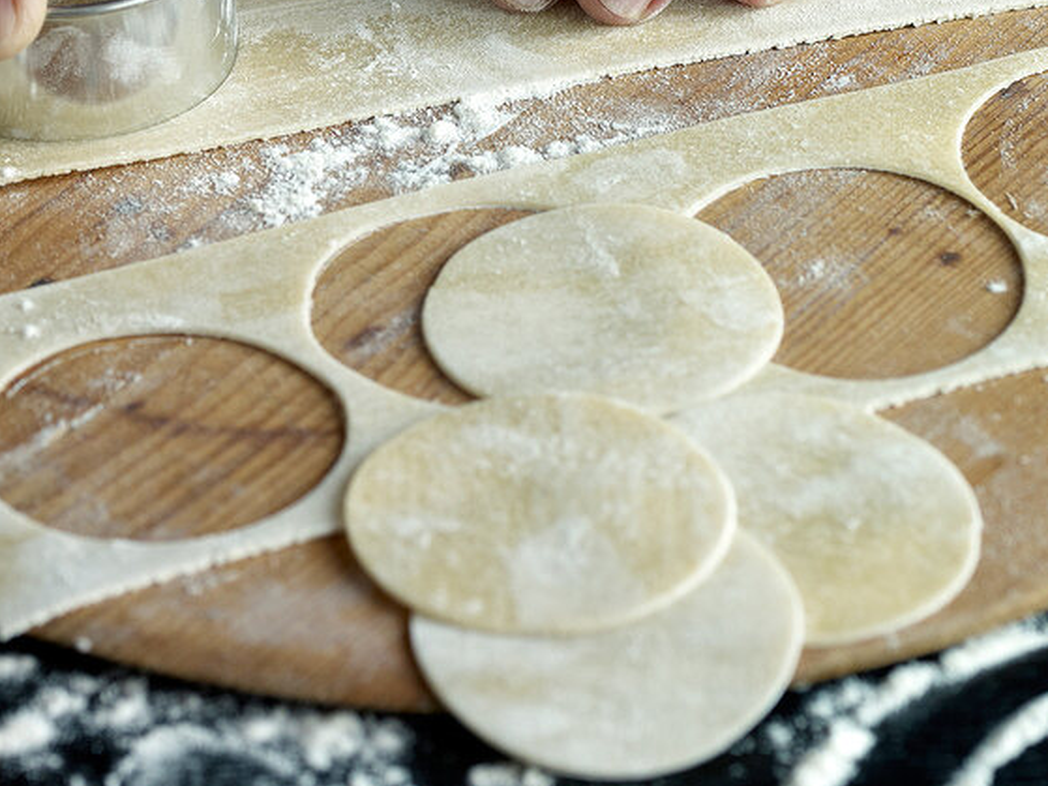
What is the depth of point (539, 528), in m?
0.555
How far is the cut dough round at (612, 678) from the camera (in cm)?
53.1
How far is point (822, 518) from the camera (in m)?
0.561
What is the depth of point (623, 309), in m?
0.606
